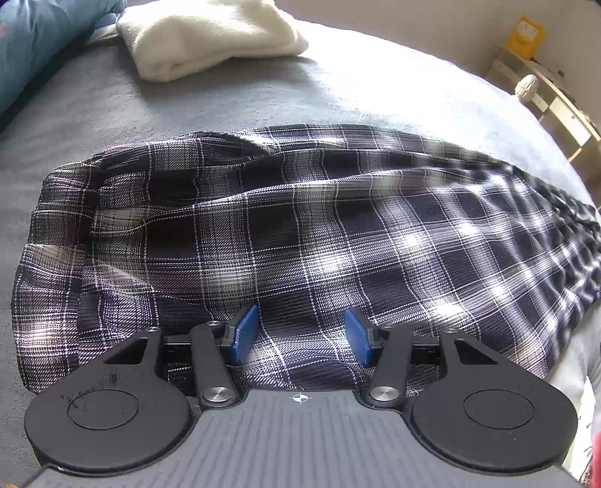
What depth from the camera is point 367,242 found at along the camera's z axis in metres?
0.17

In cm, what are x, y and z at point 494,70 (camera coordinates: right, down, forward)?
(109.4, -101.2, 107.3)

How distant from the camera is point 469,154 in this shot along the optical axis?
26.9 centimetres

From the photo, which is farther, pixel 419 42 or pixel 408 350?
pixel 419 42

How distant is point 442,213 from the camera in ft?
0.67

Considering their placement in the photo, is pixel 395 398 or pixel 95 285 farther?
pixel 95 285

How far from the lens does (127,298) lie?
11.3cm

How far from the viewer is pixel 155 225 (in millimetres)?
134

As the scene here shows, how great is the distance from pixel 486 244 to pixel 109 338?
267 millimetres

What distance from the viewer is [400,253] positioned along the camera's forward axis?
174 millimetres

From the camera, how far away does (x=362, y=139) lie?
0.716 ft

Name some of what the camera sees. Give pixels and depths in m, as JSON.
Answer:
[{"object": "bed", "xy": [94, 124], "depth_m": 0.190}, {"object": "folded towel", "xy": [210, 36], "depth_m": 0.232}, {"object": "plaid garment", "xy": [308, 240], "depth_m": 0.163}]

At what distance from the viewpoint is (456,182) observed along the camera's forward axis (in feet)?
0.77

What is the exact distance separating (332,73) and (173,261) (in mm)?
316

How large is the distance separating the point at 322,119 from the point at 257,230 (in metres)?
0.15

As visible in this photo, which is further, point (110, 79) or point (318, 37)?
point (318, 37)

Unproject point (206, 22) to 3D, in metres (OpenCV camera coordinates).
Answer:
(-0.107, -0.251, 0.224)

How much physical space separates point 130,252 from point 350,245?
12.5 cm
